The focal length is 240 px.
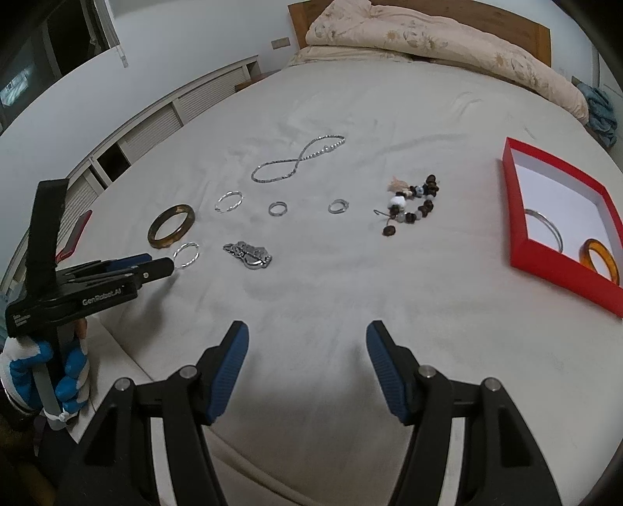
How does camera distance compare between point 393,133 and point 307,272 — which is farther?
point 393,133

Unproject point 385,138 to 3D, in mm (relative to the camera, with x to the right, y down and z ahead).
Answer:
(112, -182, 307)

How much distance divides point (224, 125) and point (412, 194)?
521 millimetres

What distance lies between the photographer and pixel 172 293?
21.8 cm

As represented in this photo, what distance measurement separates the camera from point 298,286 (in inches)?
7.56

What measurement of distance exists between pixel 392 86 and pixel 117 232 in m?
0.740

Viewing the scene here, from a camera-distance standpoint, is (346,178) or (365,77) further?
(365,77)

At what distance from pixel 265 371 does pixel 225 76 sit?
6.562 feet

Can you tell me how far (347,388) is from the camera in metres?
0.138

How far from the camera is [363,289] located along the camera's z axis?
0.178m

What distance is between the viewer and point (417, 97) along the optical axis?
42.0 centimetres

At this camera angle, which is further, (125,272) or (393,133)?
(393,133)

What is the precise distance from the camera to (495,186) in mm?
212

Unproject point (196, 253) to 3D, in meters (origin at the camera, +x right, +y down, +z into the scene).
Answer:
(-0.123, -0.009, 0.244)

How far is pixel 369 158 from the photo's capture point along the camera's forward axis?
280 mm

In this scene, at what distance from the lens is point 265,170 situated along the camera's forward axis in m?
0.313

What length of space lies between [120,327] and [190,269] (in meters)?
0.119

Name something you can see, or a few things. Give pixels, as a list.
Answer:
- red box [551, 262]
